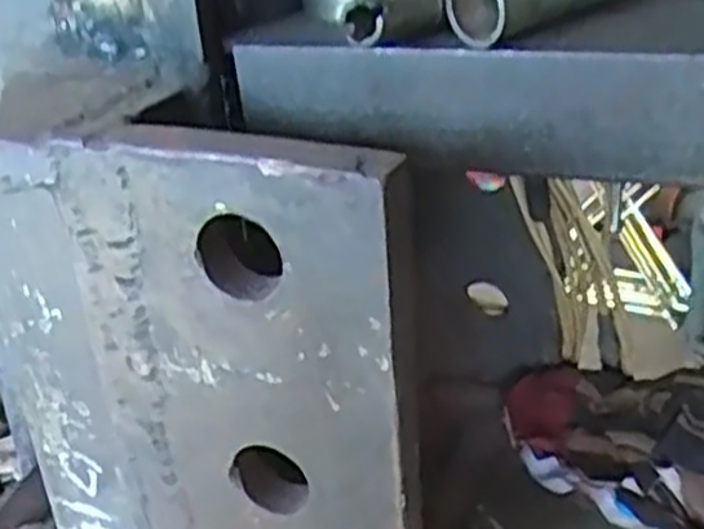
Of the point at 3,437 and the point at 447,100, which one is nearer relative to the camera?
the point at 447,100

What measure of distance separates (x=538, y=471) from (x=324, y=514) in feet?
0.708

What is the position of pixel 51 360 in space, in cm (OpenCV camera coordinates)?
(-16.0, 5.1, 50.0)

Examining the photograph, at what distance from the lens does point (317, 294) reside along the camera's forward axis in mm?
307

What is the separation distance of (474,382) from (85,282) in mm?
374

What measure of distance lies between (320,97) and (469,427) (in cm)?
31.8

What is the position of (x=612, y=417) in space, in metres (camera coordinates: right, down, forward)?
(0.161, 0.094, 0.586)

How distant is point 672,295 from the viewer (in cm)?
248.0

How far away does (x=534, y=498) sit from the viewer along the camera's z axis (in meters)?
0.667

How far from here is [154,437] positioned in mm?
372

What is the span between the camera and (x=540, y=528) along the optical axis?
2.226ft

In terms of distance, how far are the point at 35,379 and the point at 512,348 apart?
0.320 meters

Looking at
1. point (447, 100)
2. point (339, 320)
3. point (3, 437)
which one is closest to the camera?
point (339, 320)

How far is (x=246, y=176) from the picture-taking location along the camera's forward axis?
0.297 meters

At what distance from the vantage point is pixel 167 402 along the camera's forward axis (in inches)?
14.15

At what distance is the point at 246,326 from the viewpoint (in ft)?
1.068

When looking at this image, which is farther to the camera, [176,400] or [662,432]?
[662,432]

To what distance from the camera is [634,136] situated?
32.7 cm

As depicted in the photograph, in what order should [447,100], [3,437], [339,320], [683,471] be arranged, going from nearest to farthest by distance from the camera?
[339,320]
[447,100]
[683,471]
[3,437]

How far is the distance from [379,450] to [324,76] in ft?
0.470

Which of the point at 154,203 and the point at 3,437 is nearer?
the point at 154,203

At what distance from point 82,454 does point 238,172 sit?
284 mm

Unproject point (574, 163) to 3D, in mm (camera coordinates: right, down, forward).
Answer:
(80, -36, 339)
